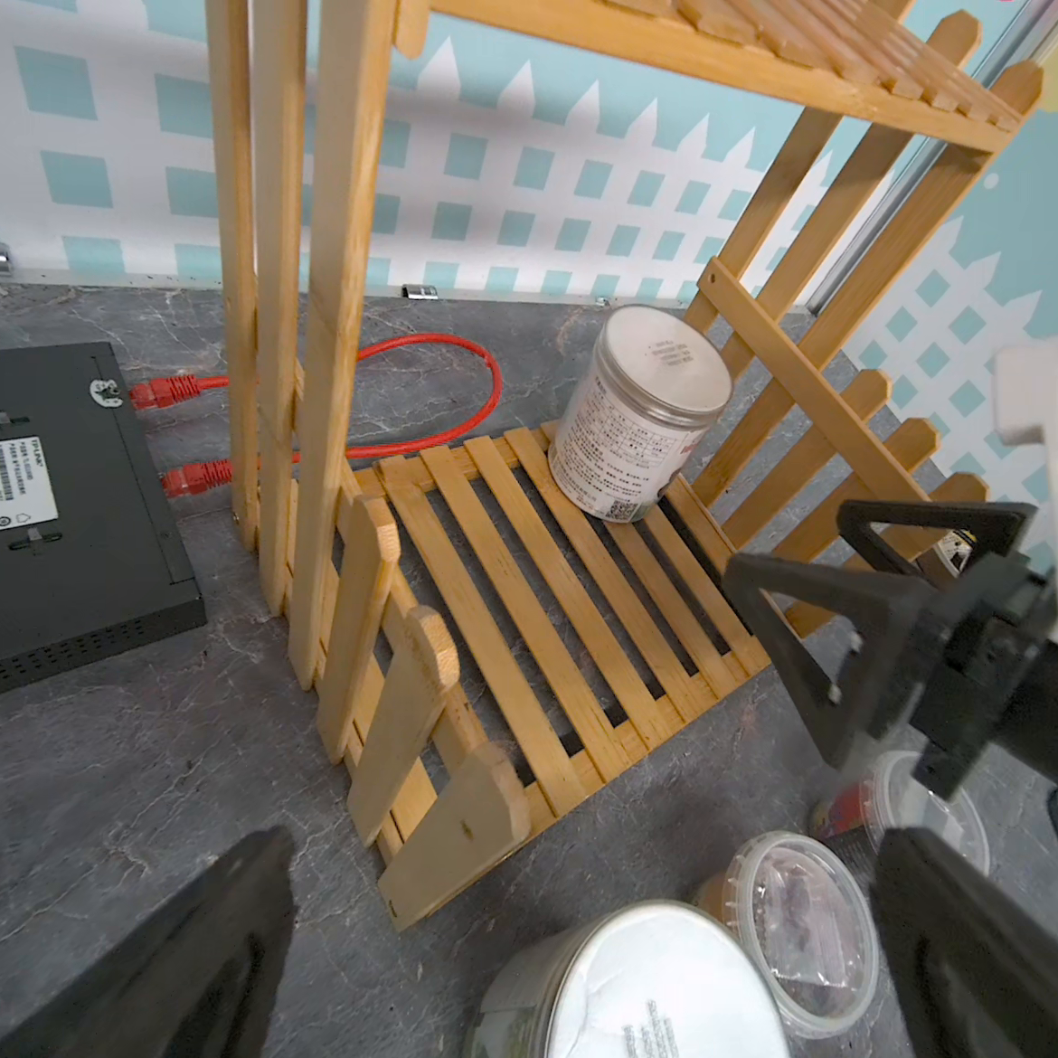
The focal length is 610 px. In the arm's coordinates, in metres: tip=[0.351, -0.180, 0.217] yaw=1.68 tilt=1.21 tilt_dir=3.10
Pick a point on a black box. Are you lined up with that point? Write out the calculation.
Black box: pixel (17, 585)
Spot straight below the gripper: (394, 996)
Error right in the picture ≈ -0.177 m
Error up in the picture ≈ 0.119 m
Picture right, in the arm's axes = (cos(yaw), sin(yaw)) = (cos(1.68), sin(1.68)) = (-0.109, 0.994)
Picture up, in the arm's axes = (-sin(yaw), cos(yaw)) = (-0.994, -0.109)
Move = error right × picture right + error up × picture up = -0.177 × (-0.109, 0.994) + 0.119 × (-0.994, -0.109) = (-0.099, -0.189) m
Target = tip + move = (0.351, -0.180) + (-0.099, -0.189) = (0.252, -0.369) m
Distance to move = √((-0.099)² + (-0.189)²) = 0.213 m
Lined up (within 0.02 m)? 0.213 ≥ 0.02, so no
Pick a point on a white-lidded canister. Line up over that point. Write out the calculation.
White-lidded canister: pixel (656, 386)
Spot straight below the gripper: (394, 996)
Error right in the picture ≈ 0.078 m
Error up in the picture ≈ 0.250 m
Picture right, in the arm's axes = (cos(yaw), sin(yaw)) = (cos(1.68), sin(1.68)) = (-0.109, 0.994)
Picture up, in the arm's axes = (-sin(yaw), cos(yaw)) = (-0.994, -0.109)
Move = error right × picture right + error up × picture up = 0.078 × (-0.109, 0.994) + 0.250 × (-0.994, -0.109) = (-0.257, 0.050) m
Target = tip + move = (0.351, -0.180) + (-0.257, 0.050) = (0.094, -0.130) m
Distance to move = √((-0.257)² + 0.050²) = 0.262 m
Already lined up (within 0.02 m)? 0.262 ≥ 0.02, so no
